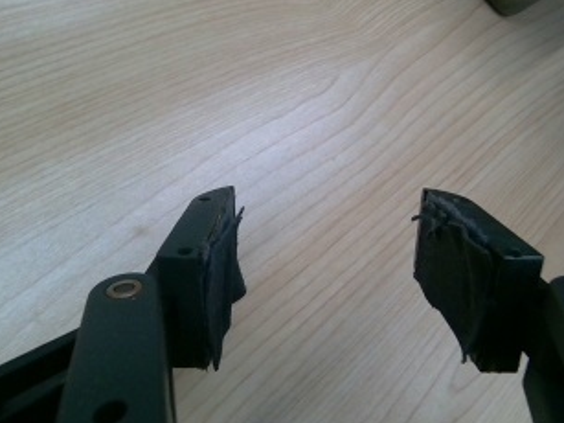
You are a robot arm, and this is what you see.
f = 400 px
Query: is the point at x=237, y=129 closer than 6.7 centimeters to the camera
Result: No.
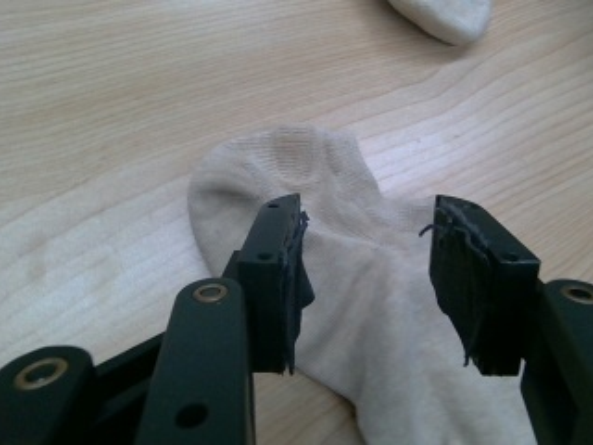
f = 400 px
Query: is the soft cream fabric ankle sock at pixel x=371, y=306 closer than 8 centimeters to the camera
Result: No.
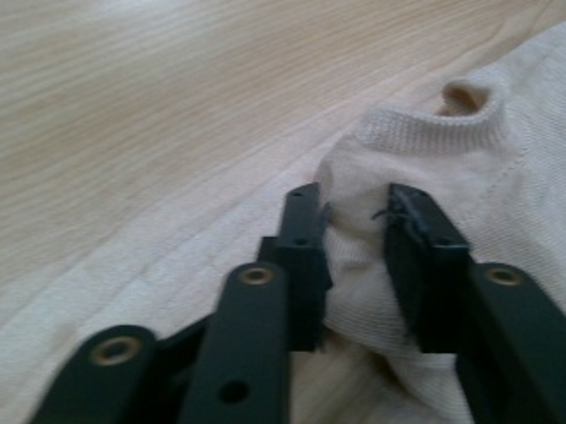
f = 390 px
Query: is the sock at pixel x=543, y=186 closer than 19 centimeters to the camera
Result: Yes.
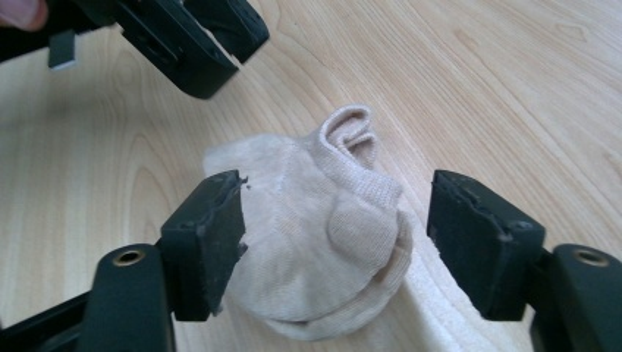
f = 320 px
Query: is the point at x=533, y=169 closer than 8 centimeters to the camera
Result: No.
